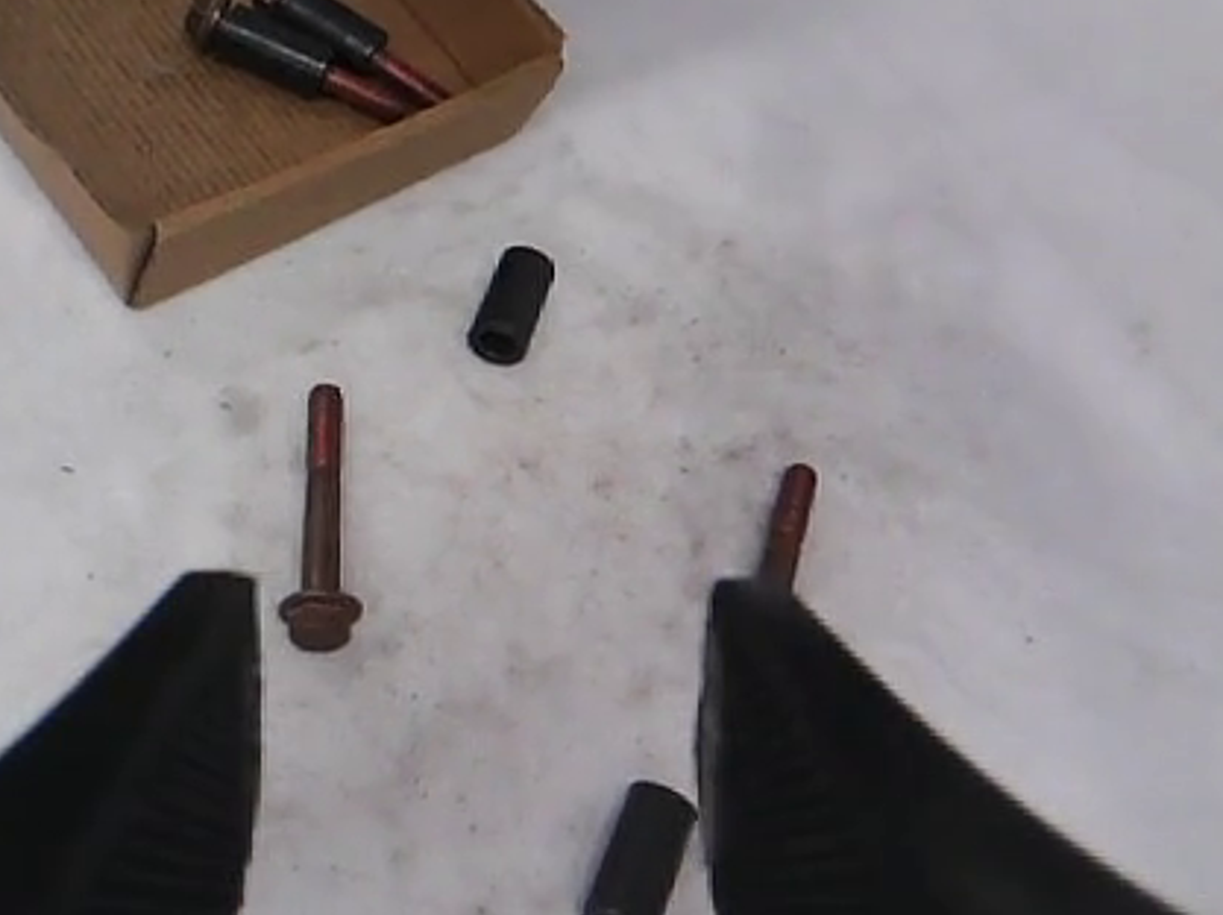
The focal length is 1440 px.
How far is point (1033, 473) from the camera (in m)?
0.464
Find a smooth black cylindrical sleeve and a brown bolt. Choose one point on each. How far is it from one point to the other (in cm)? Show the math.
Smooth black cylindrical sleeve: pixel (640, 869), depth ≈ 34.0 cm
Brown bolt: pixel (321, 614), depth ≈ 35.2 cm
Gap across the image ≈ 9.4 cm
Depth gap = 35.2 − 34.0 = 1.2 cm
Distance = √(gap across the image² + depth gap²) = √(9.4² + 1.2²) = 9.5 cm
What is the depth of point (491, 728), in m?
0.364
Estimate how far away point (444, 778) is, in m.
0.353
